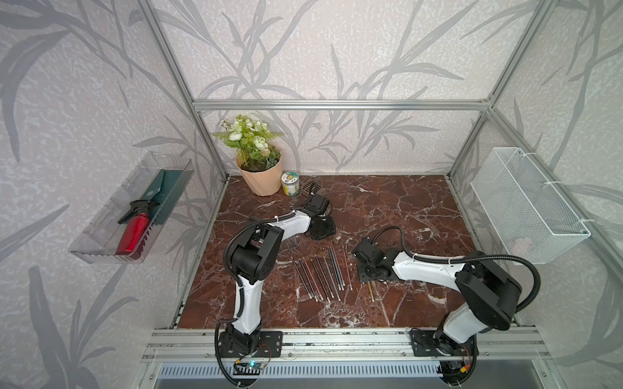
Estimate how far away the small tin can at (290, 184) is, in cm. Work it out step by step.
Opposite edges: (290, 171), (290, 197)
True size ≈ 12.1 cm
Size in the image = 197 - 171 = 26 px
Focal length ≈ 240 px
Distance from the camera = focal length · true size / size in the image = 240 · 12.1 / 26 = 111.7 cm
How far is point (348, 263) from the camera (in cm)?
92.5
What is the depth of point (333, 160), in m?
1.213
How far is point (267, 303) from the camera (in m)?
0.836
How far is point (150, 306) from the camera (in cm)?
76.6
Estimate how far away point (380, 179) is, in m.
1.219
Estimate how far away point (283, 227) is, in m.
0.597
